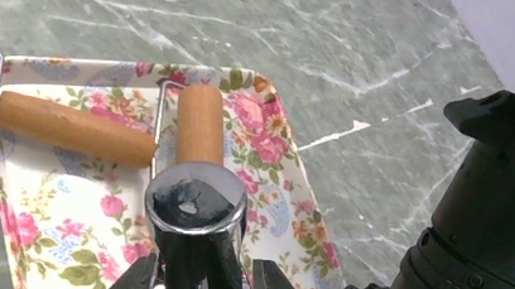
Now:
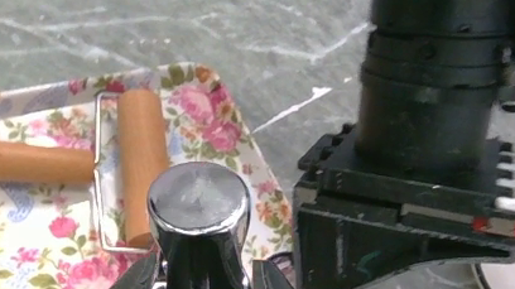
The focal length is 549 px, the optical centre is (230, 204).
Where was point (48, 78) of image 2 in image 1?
[113, 55]
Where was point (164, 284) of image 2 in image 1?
on the gripper
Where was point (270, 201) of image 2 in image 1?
[307, 220]
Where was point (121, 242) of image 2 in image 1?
hidden
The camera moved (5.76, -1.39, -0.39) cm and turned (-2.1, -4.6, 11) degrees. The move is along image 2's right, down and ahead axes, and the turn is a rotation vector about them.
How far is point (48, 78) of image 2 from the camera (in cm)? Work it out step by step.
Same point in image 1: (113, 55)
Lens distortion: small
Corrected for the turn = (113, 55) rotated by (2.1, 4.6, -11) degrees = (129, 57)
Shift in x = 129 - 48 = 81 px
Pixels from centre = 129 - 230 = -101 px
Depth = (focal length × move right - pixels from centre × move ahead) / shift = (549 × 5.76 - (-101) × (-0.39)) / 81 = (3162.24 - 39.39) / 81 = 3122.85 / 81 = 38.6 cm
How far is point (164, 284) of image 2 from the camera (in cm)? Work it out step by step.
Same point in image 1: it moves with the camera, so can't triangulate
Estimated depth ≈ 11.4 cm
